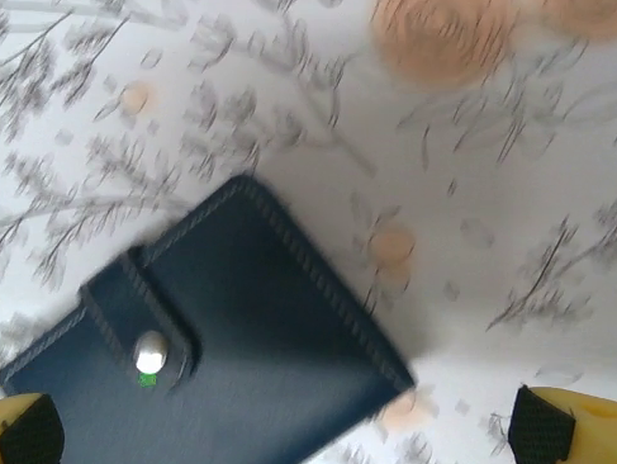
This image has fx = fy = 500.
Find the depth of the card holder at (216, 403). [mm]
Looks like 140 millimeters.
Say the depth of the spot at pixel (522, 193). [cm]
14.2 centimeters.
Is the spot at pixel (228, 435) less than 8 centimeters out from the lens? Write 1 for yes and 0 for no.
0
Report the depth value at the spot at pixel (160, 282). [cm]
Approximately 13.9 centimeters.
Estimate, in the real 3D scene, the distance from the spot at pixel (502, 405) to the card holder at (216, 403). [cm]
It comes to 8.2 centimeters.
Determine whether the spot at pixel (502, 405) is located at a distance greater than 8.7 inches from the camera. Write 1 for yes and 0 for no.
0
